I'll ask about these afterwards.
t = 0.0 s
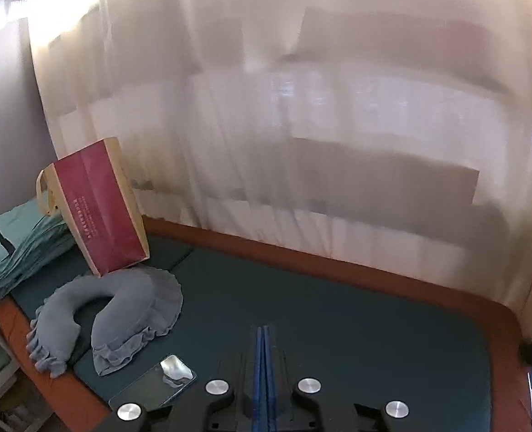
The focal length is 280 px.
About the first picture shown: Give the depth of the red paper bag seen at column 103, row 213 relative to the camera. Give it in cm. ~60.7 cm
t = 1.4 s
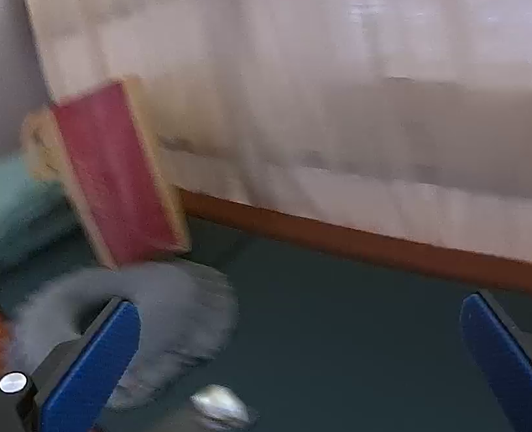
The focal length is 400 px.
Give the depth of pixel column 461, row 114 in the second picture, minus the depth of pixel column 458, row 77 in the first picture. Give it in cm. 15.3 cm
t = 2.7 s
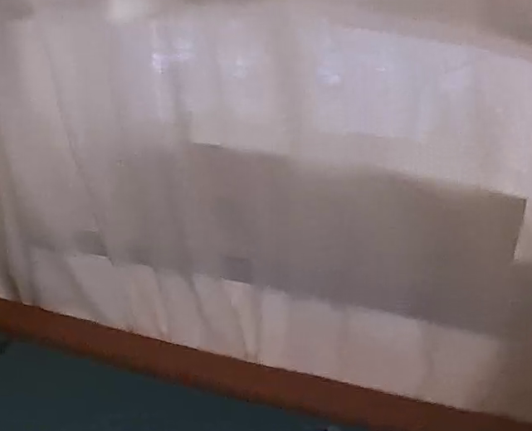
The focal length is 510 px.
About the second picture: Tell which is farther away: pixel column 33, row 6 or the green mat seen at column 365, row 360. pixel column 33, row 6
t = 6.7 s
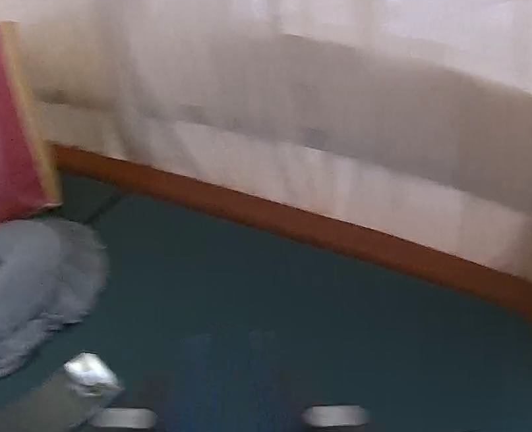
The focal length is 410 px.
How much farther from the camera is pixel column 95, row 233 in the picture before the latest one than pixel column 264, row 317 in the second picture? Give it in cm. 10.6 cm
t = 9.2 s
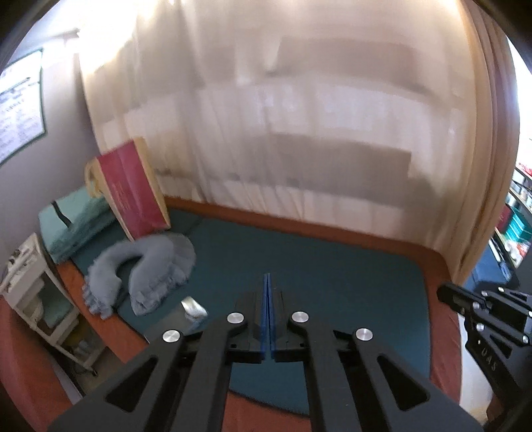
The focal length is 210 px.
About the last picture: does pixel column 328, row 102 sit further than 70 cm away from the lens no
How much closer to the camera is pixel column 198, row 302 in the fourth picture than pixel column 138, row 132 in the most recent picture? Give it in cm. 22.5 cm
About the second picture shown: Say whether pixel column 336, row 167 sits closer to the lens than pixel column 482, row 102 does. no
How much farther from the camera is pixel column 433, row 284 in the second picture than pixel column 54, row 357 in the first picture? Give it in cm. 20.1 cm
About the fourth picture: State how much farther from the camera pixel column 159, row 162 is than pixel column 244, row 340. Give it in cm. ~33.5 cm
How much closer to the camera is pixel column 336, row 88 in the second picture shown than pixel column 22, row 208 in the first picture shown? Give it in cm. 22.2 cm
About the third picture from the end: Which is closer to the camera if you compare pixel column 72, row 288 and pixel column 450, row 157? pixel column 450, row 157
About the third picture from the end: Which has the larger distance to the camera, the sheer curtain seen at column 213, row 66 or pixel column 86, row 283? pixel column 86, row 283
